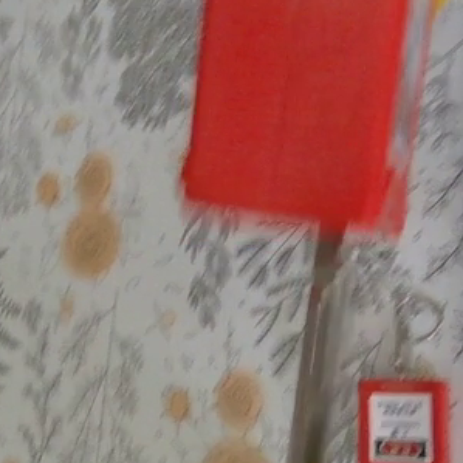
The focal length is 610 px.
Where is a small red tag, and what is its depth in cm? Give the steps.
Position in the image: (403, 429)
Opposite edges: (358, 432), (449, 432)
Apparent size = 449 − 358 = 91 px
Actual size ≈ 4.0 cm
Depth = focal length × actual size ÷ apparent size = 610 × 4.0 ÷ 91 = 26.8 cm
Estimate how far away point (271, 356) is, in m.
0.318
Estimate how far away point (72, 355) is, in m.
0.375
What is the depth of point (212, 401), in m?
0.329
